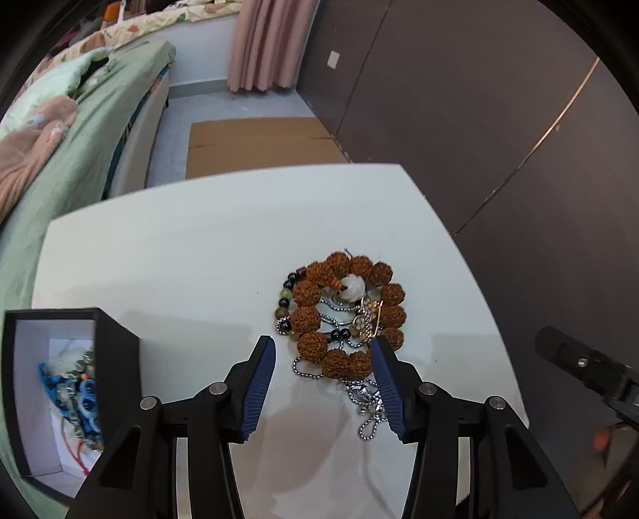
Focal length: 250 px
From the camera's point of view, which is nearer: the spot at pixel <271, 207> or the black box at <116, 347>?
The black box at <116, 347> is closer.
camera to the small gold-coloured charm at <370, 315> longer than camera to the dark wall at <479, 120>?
no
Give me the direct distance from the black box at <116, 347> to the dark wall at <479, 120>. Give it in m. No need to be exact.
Around 0.73 meters, point to point.
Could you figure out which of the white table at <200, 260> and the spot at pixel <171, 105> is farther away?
It's the spot at pixel <171, 105>.
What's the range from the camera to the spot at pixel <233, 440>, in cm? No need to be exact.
Maybe 6 centimeters.
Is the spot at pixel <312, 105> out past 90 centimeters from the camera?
yes
